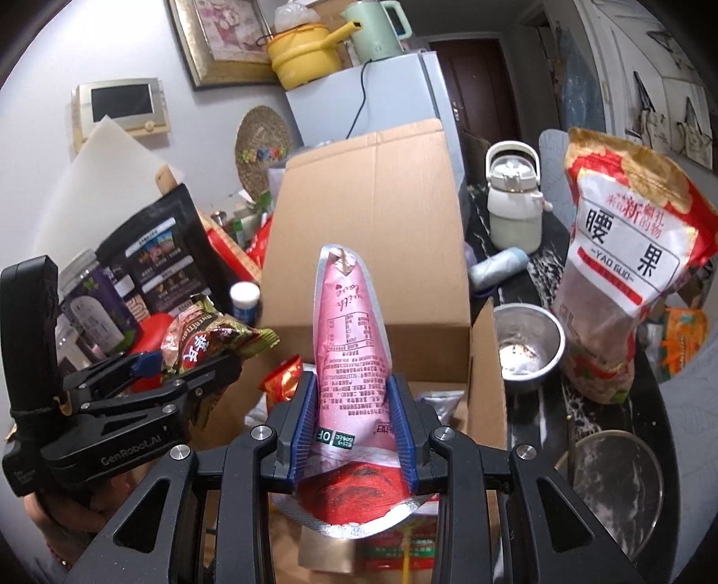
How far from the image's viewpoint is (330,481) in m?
0.093

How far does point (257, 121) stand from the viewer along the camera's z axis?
0.464 meters

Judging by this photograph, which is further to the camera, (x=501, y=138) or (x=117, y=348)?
(x=501, y=138)

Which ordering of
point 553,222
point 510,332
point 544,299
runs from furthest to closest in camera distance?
point 553,222, point 544,299, point 510,332

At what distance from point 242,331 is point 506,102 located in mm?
3844

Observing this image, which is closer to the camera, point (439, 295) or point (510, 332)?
point (439, 295)

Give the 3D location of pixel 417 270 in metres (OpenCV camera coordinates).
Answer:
(0.058, -0.033, 0.246)

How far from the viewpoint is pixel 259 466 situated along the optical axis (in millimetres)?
66

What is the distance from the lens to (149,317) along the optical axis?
0.894 ft

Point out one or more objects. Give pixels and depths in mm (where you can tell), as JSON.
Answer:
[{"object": "pink snack pouch", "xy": [352, 342], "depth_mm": 126}, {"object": "glass lid", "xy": [615, 472]}, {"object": "white kettle", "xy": [514, 202], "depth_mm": 353}, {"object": "steel bowl", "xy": [530, 345], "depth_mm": 265}, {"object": "box", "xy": [368, 234], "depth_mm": 274}, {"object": "large cashew bag", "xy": [628, 256]}]

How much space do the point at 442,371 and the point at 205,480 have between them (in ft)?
0.796

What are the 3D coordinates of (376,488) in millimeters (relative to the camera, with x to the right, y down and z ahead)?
(9, 70, 89)

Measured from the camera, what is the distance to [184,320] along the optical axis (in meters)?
0.167

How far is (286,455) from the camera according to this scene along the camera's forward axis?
7.3 cm

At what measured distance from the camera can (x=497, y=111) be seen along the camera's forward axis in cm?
244.1

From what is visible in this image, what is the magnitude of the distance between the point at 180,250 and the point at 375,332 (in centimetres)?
28.1

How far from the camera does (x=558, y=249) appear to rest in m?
0.396

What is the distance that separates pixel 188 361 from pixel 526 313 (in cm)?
30.9
